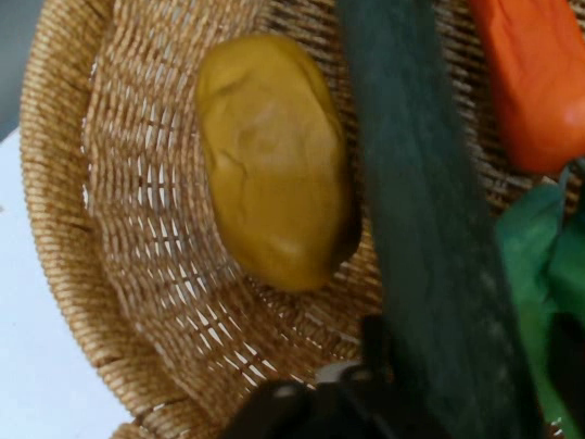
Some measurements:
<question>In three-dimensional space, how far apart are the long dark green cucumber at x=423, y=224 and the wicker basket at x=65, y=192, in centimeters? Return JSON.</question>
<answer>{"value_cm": 13.9}</answer>
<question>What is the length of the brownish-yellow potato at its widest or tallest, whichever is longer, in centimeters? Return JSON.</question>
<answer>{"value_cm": 9.3}</answer>
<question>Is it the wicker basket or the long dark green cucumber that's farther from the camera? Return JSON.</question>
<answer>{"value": "wicker basket"}</answer>
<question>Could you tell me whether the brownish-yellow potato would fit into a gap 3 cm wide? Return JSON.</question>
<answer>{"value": false}</answer>
